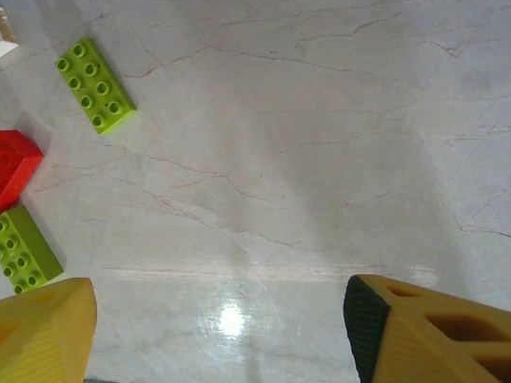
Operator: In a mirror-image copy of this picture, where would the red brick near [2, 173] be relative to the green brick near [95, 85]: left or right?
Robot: right
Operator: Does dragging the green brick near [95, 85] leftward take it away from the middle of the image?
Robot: yes
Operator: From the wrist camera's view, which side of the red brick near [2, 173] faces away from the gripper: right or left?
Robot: left
